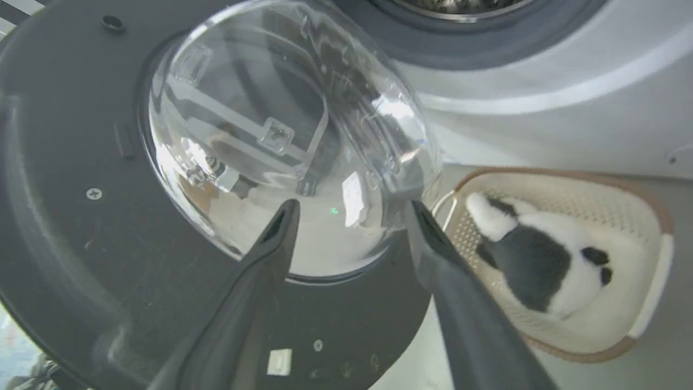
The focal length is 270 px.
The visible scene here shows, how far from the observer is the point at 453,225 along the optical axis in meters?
0.481

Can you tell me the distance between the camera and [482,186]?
477 millimetres

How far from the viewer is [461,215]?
19.01 inches
